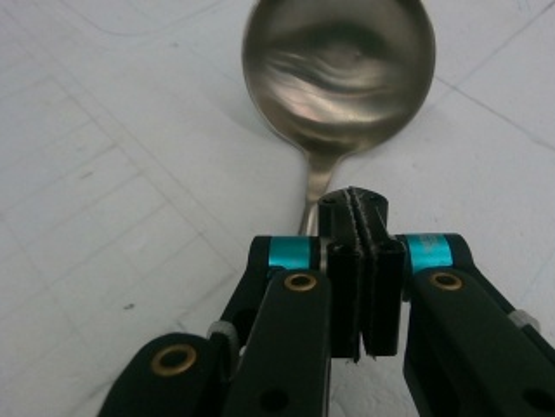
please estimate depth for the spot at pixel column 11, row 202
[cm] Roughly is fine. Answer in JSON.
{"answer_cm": 15}

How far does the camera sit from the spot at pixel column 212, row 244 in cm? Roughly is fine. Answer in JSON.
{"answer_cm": 13}

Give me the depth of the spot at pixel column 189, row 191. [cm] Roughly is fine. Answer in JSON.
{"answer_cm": 15}

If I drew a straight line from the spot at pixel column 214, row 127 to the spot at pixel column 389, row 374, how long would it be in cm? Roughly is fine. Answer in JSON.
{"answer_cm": 12}

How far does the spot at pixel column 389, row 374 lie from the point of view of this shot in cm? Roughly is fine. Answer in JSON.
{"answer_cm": 11}

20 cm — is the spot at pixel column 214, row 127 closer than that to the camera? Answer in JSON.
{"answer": true}

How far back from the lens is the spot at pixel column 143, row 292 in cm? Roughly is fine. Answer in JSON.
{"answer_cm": 13}

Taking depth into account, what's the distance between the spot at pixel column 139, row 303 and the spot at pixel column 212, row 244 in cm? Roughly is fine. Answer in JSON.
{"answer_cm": 3}

